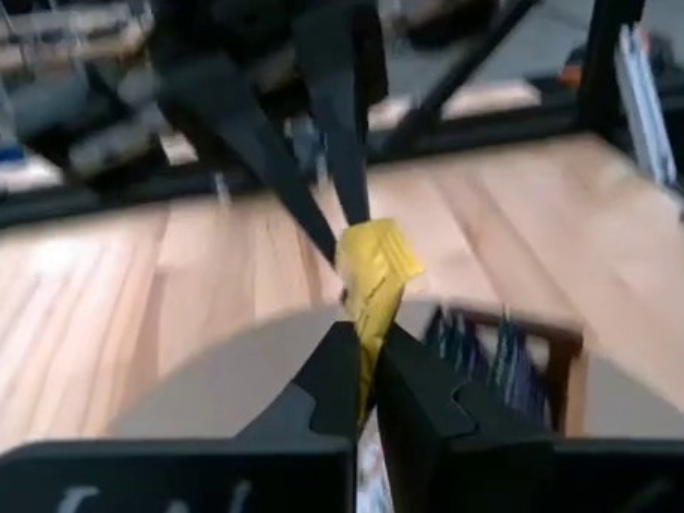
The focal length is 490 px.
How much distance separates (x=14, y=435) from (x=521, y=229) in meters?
0.417

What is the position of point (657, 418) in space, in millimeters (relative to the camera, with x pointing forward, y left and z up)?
(276, -177, -91)

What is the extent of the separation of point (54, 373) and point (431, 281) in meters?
0.295

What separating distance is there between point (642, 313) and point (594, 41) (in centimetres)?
30.5

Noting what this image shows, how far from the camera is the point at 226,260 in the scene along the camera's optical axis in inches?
17.19

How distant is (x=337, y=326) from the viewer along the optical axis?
10.3 centimetres

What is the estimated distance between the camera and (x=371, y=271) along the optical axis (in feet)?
0.324

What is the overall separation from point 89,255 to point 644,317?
18.73 inches

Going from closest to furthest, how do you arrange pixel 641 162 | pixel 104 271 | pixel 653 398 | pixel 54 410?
pixel 653 398 → pixel 54 410 → pixel 104 271 → pixel 641 162

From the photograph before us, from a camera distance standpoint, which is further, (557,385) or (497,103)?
(497,103)

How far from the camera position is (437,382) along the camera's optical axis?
7.5 centimetres

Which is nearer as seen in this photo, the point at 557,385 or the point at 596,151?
the point at 557,385

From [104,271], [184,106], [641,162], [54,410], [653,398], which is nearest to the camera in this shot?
[184,106]

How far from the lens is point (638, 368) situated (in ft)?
0.998

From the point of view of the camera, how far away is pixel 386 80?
7.50 inches

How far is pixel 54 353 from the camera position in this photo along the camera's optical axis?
14.34 inches

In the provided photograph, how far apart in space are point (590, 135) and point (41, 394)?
58.5cm

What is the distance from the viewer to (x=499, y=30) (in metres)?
0.473

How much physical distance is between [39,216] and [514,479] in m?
0.594

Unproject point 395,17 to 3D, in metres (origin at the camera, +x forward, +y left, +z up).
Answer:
(0.183, -0.020, 0.090)

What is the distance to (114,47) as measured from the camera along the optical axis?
1562mm

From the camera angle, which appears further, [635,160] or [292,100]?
[635,160]

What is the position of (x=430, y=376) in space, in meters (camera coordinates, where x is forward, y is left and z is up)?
(0.078, -0.014, -0.019)
